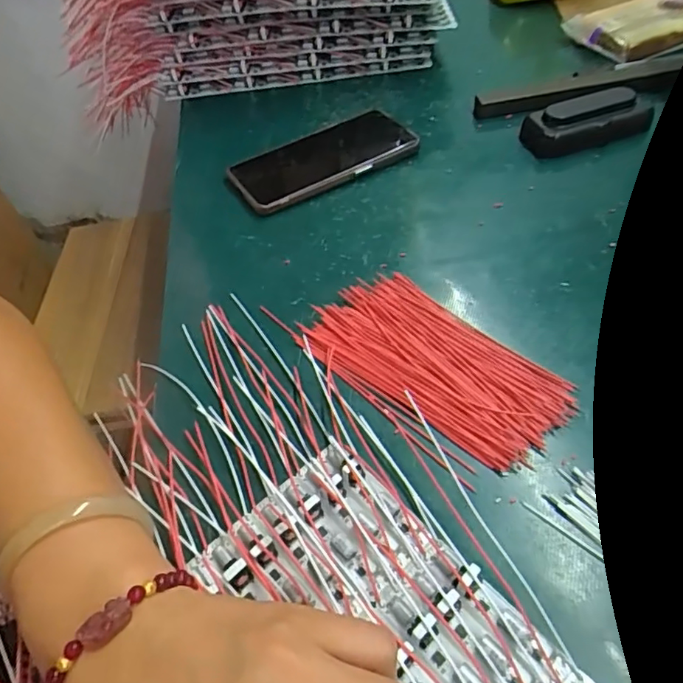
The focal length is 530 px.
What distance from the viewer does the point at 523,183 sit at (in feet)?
1.430

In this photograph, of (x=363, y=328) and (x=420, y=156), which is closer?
(x=363, y=328)

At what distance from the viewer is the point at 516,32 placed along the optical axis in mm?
663

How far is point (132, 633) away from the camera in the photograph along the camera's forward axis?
0.187 m

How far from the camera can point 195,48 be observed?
0.560 m

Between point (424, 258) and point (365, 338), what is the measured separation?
0.290ft

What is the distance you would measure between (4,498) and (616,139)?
1.643ft

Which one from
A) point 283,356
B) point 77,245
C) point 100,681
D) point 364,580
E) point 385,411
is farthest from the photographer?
point 77,245

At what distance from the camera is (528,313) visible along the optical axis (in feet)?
1.151

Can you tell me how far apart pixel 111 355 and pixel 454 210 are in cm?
45.6

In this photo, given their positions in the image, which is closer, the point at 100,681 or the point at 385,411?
the point at 100,681

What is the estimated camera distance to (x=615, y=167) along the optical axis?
1.446ft

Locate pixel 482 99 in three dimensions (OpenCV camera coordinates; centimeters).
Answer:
(13.1, -22.6, 49.7)

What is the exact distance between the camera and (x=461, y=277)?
1.222ft

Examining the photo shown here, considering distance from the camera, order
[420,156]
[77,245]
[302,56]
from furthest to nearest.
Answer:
[77,245], [302,56], [420,156]

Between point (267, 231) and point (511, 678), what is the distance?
334mm

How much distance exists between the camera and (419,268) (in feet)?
1.254

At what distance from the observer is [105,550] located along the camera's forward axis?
8.20 inches

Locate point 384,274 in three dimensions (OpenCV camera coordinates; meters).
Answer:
(0.031, -0.049, 0.383)

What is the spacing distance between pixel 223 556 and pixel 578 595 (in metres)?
0.167

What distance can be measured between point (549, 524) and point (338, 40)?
0.510 meters

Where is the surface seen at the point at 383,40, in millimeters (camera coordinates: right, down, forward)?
(43, -312, 552)

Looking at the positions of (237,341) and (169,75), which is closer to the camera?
(237,341)
